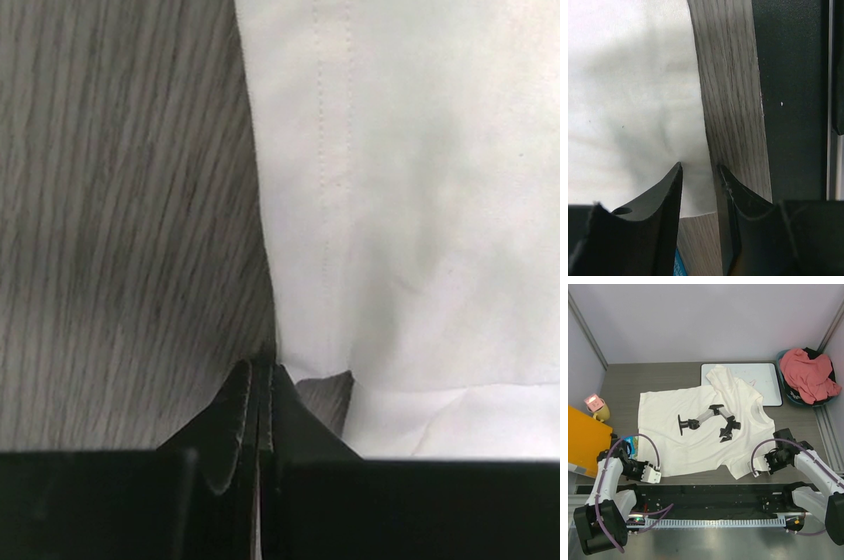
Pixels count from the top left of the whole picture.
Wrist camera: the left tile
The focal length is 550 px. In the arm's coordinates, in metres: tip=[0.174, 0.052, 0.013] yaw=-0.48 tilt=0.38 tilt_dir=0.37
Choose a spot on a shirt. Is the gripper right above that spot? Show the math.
Shirt: at (451, 184)
Spot straight below the gripper: (259, 371)
Offset right in the picture ≈ 0.046 m
Offset up in the picture ≈ 0.051 m
Picture right, in the arm's axes = (cos(yaw), sin(yaw)) = (cos(-0.48), sin(-0.48)) = (0.887, -0.462)
Picture up, in the arm's axes = (-sin(yaw), cos(yaw)) = (0.462, 0.887)
Move = offset right × picture right + offset up × picture up = 0.046 × (0.887, -0.462) + 0.051 × (0.462, 0.887) = (0.064, 0.024) m
New position = tip + move = (0.174, 0.052) + (0.064, 0.024) = (0.238, 0.076) m
Distance to move = √(0.064² + 0.024²) = 0.068 m
Lined up (within 0.02 m)? 0.068 ≥ 0.02, so no
